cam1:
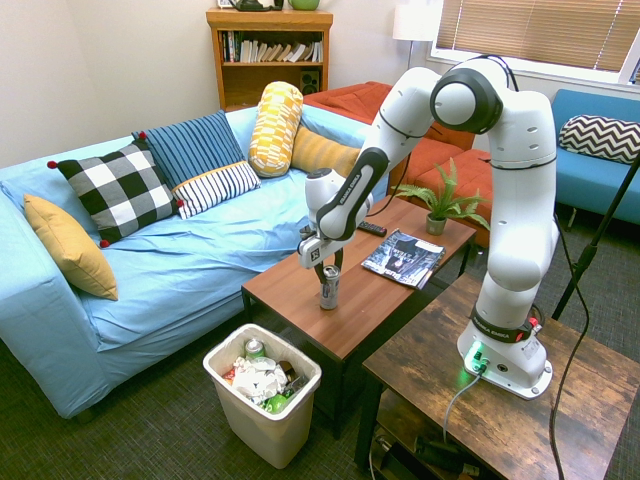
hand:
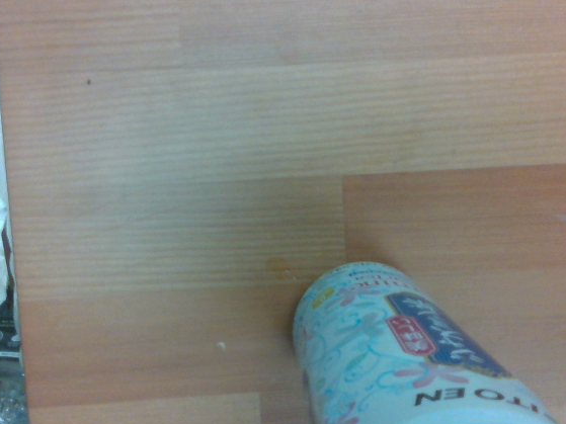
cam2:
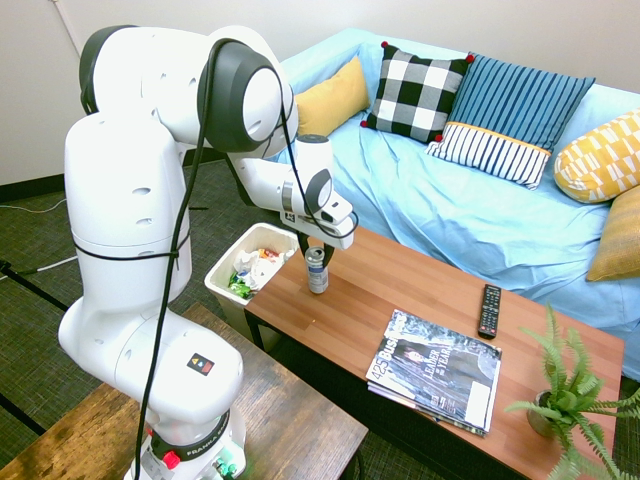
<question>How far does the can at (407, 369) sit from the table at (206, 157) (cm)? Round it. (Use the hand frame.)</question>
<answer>Taking depth into account, the table at (206, 157) and the can at (407, 369) are 13 centimetres apart.</answer>
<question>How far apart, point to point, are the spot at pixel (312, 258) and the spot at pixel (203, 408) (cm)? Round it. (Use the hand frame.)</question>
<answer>Straight-line distance, the spot at pixel (312, 258) to the spot at pixel (203, 408): 8 centimetres.</answer>
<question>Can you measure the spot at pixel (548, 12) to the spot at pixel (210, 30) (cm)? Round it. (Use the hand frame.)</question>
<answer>The 3D distance between the spot at pixel (548, 12) and the spot at pixel (210, 30) comes to 13 centimetres.</answer>
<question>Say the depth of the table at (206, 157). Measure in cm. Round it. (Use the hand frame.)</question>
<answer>The range from the camera to the table at (206, 157) is 24 centimetres.</answer>
